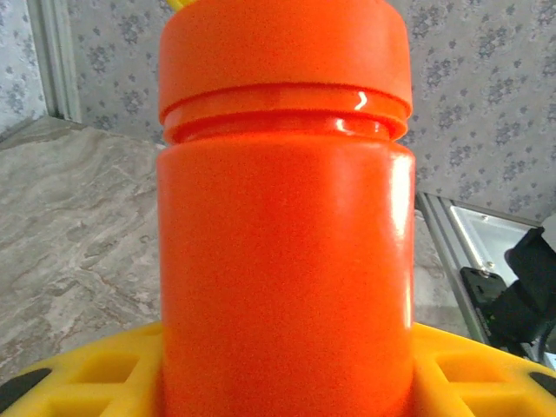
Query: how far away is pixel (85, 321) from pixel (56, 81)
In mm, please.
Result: Approximately 490 millimetres.
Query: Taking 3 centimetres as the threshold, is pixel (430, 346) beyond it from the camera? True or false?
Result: True.
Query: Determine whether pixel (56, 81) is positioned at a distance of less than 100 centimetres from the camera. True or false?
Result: True.
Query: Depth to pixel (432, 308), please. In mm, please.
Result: Approximately 461 millimetres.
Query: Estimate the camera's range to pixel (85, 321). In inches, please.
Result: Approximately 13.1 inches.
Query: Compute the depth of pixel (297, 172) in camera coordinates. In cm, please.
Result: Approximately 4.9 centimetres.
